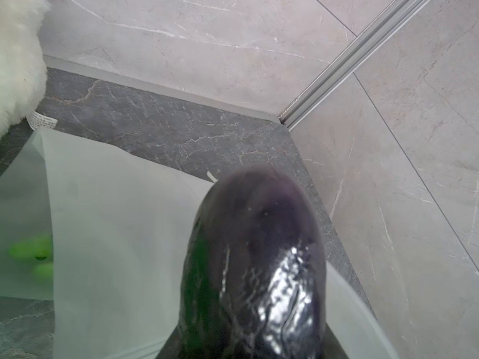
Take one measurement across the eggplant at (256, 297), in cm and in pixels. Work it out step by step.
Physical size ≈ 4.1 cm
Edges: (180, 296), (325, 298)
Size in the image = √((325 - 180)² + (298 - 296)²) = 145 px
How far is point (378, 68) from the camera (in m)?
0.552
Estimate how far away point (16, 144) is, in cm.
24.9
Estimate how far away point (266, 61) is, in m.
0.495
